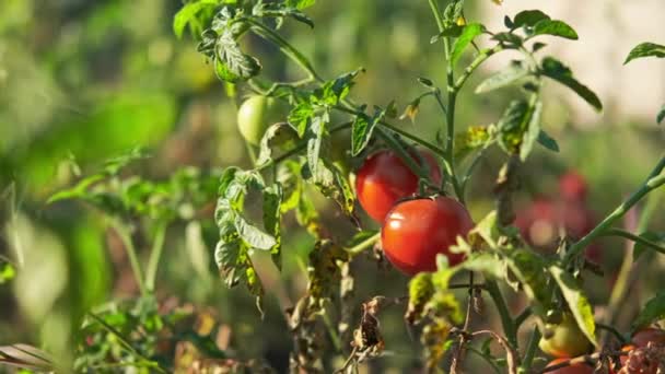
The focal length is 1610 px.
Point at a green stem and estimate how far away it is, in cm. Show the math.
Position in the image: (130, 254)
Opposite edges: (115, 219), (147, 294)
Apparent span = sqrt((147 - 115)**2 + (294 - 219)**2) = 82 px
True span ~ 7.4 cm
Depth = focal length * true span / apparent span = 1610 * 7.4 / 82 = 145.3 cm
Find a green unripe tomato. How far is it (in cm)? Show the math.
Position in the image: (564, 339)
Opposite edges: (540, 339), (586, 338)
Apparent span = sqrt((586 - 540)**2 + (339 - 338)**2) = 46 px
True span ~ 3.3 cm
Depth = focal length * true span / apparent span = 1610 * 3.3 / 46 = 115.5 cm
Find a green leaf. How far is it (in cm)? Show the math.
Position in the image: (273, 220)
Opposite edges: (271, 186), (278, 268)
Apparent span = sqrt((278 - 271)**2 + (268 - 186)**2) = 82 px
True span ~ 5.5 cm
Depth = focal length * true span / apparent span = 1610 * 5.5 / 82 = 108.0 cm
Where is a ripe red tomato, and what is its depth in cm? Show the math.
Position in the image: (423, 233)
Opposite edges: (384, 252), (467, 211)
Apparent span = sqrt((467 - 384)**2 + (252 - 211)**2) = 93 px
True span ~ 6.2 cm
Depth = focal length * true span / apparent span = 1610 * 6.2 / 93 = 107.3 cm
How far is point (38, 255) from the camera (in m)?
0.796
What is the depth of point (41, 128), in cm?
77.3
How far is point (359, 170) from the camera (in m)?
1.206
